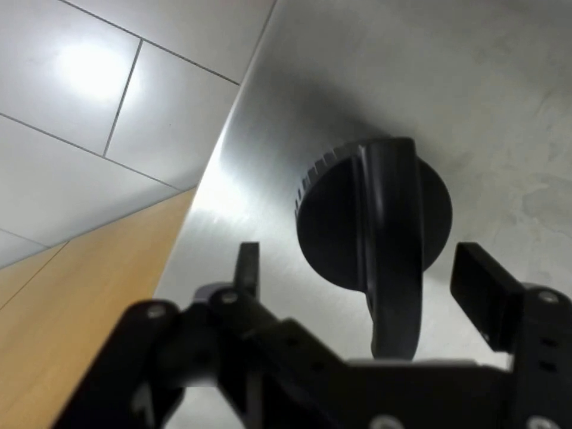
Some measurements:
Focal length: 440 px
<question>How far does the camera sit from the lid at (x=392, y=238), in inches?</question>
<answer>Approx. 5.9 inches.</answer>
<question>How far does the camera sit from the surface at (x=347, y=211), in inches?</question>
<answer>Approx. 7.0 inches.</answer>
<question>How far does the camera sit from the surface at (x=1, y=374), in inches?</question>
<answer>Approx. 20.4 inches.</answer>
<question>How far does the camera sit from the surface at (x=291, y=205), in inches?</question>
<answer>Approx. 8.6 inches.</answer>
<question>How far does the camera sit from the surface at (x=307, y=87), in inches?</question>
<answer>Approx. 7.7 inches.</answer>
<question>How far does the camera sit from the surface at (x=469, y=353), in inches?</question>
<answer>Approx. 10.0 inches.</answer>
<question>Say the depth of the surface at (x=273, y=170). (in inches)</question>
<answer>Approx. 8.3 inches.</answer>
